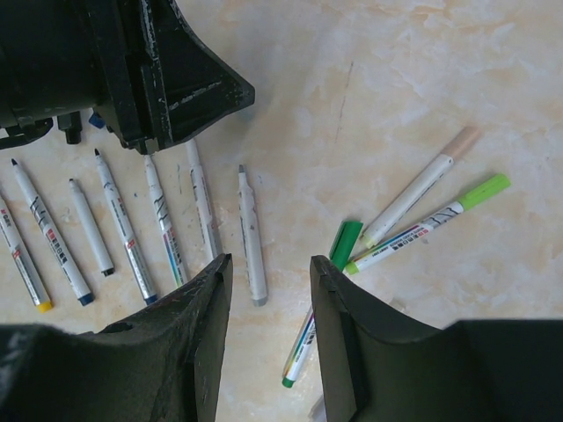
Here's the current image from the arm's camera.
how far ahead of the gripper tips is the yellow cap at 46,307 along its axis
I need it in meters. 0.041
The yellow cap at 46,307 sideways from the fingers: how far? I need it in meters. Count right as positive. -0.189
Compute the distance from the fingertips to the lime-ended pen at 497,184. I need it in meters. 0.205
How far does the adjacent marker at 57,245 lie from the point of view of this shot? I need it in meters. 0.277
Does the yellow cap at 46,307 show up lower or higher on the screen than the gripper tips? lower
